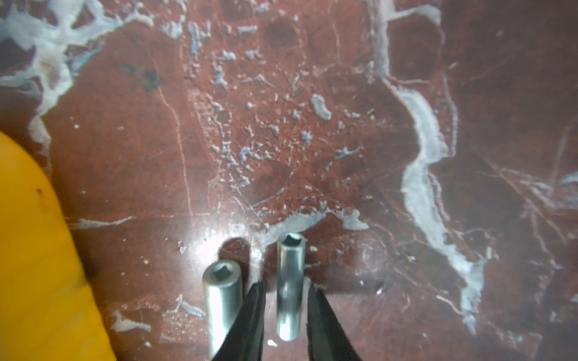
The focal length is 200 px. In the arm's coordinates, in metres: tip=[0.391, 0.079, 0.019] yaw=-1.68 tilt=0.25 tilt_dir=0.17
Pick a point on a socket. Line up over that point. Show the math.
Socket: pixel (290, 288)
Going straight down, the gripper lands at: (285, 293)
Error right in the picture ≈ 0.002 m
Error up in the picture ≈ 0.008 m
Picture right, in the arm's axes = (cos(yaw), sin(yaw)) = (cos(-1.68), sin(-1.68)) = (-0.109, -0.994)
Picture up, in the arm's axes = (-sin(yaw), cos(yaw)) = (0.994, -0.109)
Move = error right * picture right + error up * picture up = 0.002 * (-0.109, -0.994) + 0.008 * (0.994, -0.109) = (0.008, -0.003) m
New position = tip + move = (0.391, 0.079) + (0.008, -0.003) = (0.399, 0.076) m
Distance to move = sqrt(0.008^2 + (-0.003)^2) = 0.009 m
Lined up to begin with (within 0.02 m)? 0.009 < 0.02, so yes
